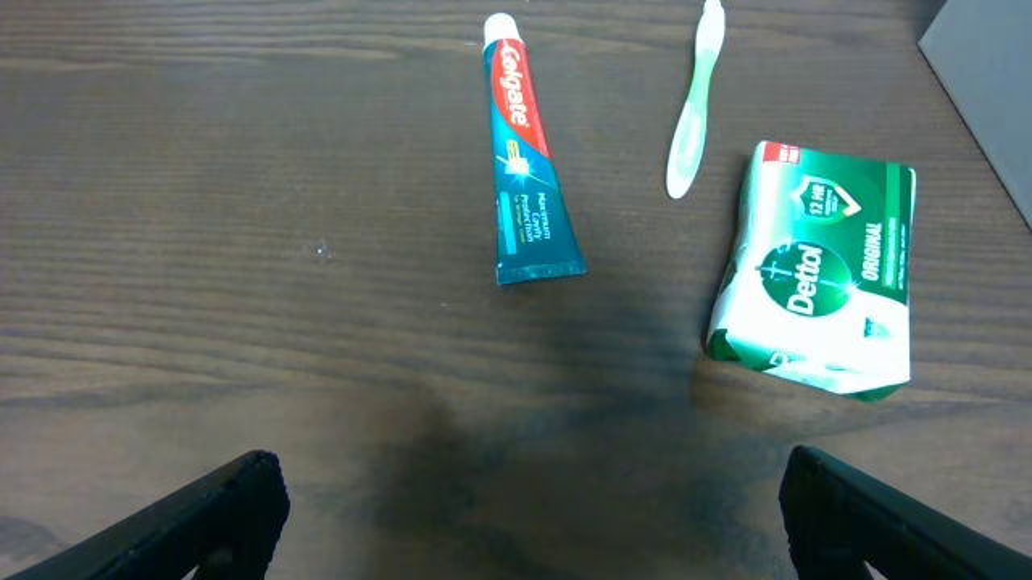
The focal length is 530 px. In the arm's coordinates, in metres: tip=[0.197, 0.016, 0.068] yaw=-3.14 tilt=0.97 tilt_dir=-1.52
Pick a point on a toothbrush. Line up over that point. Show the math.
Toothbrush: at (689, 136)
Where the gripper would land: (533, 522)
Offset right in the picture ≈ 0.069 m
Offset up in the picture ≈ 0.155 m
Picture right, in the arm's axes = (cos(yaw), sin(yaw)) = (cos(-3.14), sin(-3.14)) = (-1.000, -0.002)
Picture up, in the arm's axes = (-sin(yaw), cos(yaw)) = (0.002, -1.000)
Move = offset right · picture right + offset up · picture up = 0.069 · (-1.000, -0.002) + 0.155 · (0.002, -1.000) = (-0.069, -0.155) m
New position = tip + move = (0.197, 0.016) + (-0.069, -0.155) = (0.128, -0.139) m
Length of the move = √((-0.069)² + (-0.155)²) = 0.170 m
Lined up to begin with (within 0.02 m)? 0.170 ≥ 0.02, so no
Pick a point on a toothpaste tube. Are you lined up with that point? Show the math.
Toothpaste tube: at (539, 252)
Where the gripper would land: (533, 522)
Offset right in the picture ≈ 0.003 m
Offset up in the picture ≈ 0.096 m
Picture right, in the arm's axes = (cos(yaw), sin(yaw)) = (cos(-3.14), sin(-3.14)) = (-1.000, -0.002)
Picture up, in the arm's axes = (-sin(yaw), cos(yaw)) = (0.002, -1.000)
Move = offset right · picture right + offset up · picture up = 0.003 · (-1.000, -0.002) + 0.096 · (0.002, -1.000) = (-0.003, -0.096) m
New position = tip + move = (0.197, 0.016) + (-0.003, -0.096) = (0.194, -0.080) m
Length of the move = √((-0.003)² + (-0.096)²) = 0.096 m
Lined up (within 0.02 m)? 0.096 ≥ 0.02, so no
